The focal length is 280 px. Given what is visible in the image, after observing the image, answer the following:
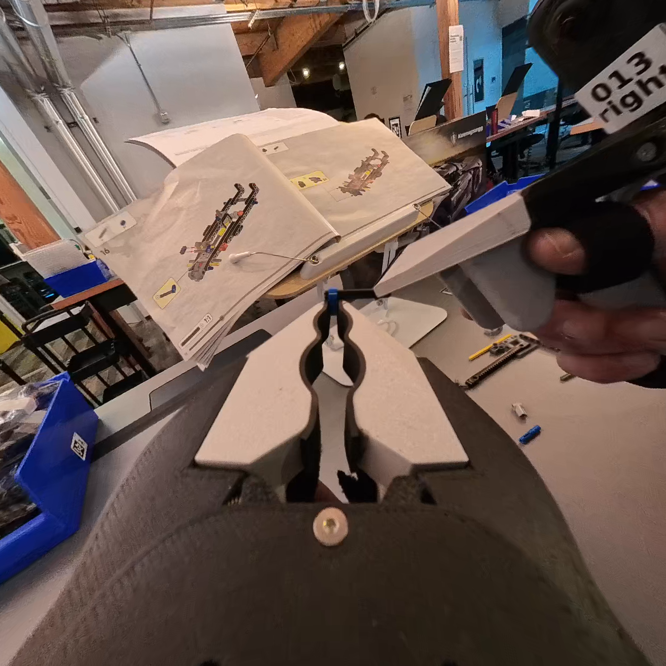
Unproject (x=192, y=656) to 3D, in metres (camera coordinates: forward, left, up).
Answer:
(0.037, 0.018, -0.043)

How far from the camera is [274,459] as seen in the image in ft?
0.214

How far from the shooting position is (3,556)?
0.276m

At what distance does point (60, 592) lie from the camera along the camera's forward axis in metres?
0.269

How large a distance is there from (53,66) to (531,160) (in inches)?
213.10

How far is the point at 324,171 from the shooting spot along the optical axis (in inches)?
15.88

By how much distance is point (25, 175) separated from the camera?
276.6cm

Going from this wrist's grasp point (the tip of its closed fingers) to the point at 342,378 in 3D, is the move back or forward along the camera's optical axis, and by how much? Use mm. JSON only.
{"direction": "forward", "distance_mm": 252}

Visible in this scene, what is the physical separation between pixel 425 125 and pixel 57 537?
299.4 centimetres

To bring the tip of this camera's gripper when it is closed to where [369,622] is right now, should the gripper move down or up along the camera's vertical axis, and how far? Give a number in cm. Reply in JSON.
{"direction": "down", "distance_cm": 5.6}

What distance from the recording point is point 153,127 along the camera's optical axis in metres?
3.578

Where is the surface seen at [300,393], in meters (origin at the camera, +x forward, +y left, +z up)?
(0.081, 0.009, -0.017)

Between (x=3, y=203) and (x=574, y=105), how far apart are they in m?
5.754

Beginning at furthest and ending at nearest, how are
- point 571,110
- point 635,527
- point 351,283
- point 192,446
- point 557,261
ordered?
point 571,110
point 351,283
point 635,527
point 557,261
point 192,446

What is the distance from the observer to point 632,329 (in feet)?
0.399

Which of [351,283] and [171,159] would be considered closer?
[171,159]

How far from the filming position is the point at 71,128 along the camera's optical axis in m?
3.157

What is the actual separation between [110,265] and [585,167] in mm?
419

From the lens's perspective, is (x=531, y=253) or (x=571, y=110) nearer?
(x=531, y=253)

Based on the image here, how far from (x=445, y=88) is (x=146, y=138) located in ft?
8.865

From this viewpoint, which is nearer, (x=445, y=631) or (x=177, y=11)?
(x=445, y=631)

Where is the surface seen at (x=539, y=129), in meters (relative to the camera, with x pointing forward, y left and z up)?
(3.864, -2.861, 2.813)

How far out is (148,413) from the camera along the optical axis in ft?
1.595

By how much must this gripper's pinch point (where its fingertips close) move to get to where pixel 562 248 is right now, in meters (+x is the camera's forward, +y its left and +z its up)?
(-0.045, -0.088, 0.017)

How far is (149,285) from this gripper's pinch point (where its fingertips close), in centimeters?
28.5

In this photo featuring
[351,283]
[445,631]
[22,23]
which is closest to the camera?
[445,631]
